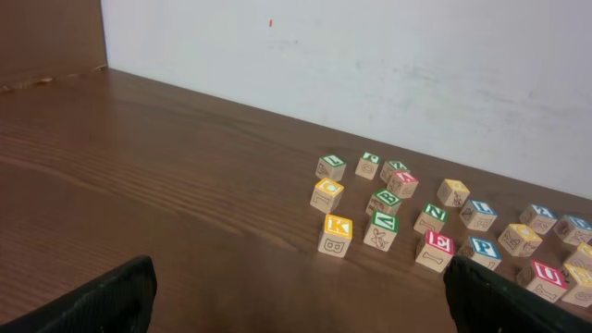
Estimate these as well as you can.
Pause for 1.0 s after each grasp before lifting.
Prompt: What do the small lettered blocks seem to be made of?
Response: They seem to be made of light-coloured wood with painted letters.

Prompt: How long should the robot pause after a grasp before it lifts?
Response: 1.0 s

Prompt: The surface at <266, 277> vs the surface at <425, 246>, which is nearer the lens?
Response: The surface at <266, 277> is the nearer one.

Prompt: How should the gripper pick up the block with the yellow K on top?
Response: Close the fingers gently on two opposite sides of the block, keeping clear of the neighbouring green block.

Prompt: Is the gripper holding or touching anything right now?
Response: No, the gripper's dark fingers are apart with nothing held between them.

Prompt: Is the surface at <491, 71> set back farther from the camera than the surface at <159, 218>?
Response: yes

Prompt: distance from camera to the surface at <272, 79>? Use cm. A rough figure will do.
Response: It's about 60 cm away.

Prompt: What's the camera's distance to the white wall located at <371, 64>? Use cm. A rough figure will do.
Response: Approximately 55 cm.

